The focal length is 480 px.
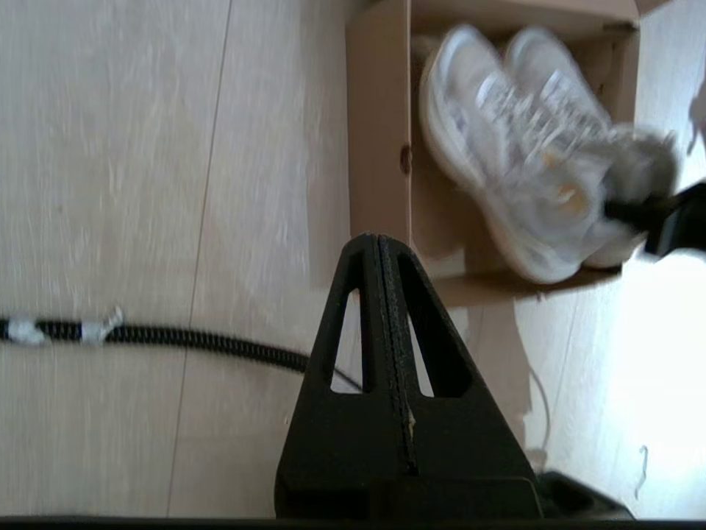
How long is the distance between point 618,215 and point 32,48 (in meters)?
0.559

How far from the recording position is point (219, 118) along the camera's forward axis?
1.584 ft

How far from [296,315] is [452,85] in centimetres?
30.3

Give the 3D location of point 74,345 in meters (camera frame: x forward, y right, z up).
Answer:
(0.451, -0.271, -0.078)

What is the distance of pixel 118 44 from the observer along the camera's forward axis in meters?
0.430

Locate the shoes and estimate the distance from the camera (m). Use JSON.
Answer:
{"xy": [518, 154], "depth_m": 0.506}

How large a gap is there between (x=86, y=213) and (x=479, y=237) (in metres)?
0.473

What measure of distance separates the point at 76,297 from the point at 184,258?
0.106 meters

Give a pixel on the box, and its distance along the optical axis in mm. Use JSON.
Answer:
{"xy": [378, 148], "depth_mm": 493}

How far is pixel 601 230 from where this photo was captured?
49.3cm

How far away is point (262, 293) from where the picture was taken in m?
0.534

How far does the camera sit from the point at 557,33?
0.579m

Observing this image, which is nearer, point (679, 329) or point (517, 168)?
point (517, 168)

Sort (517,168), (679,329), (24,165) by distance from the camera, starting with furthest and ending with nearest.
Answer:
(679,329)
(517,168)
(24,165)

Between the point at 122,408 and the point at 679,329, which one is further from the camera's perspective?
the point at 679,329

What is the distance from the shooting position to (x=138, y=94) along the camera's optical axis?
44.5 cm

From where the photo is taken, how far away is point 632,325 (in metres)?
0.868

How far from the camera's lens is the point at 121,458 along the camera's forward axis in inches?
19.18

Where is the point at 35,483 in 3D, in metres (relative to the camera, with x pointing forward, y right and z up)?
(0.452, -0.313, -0.216)
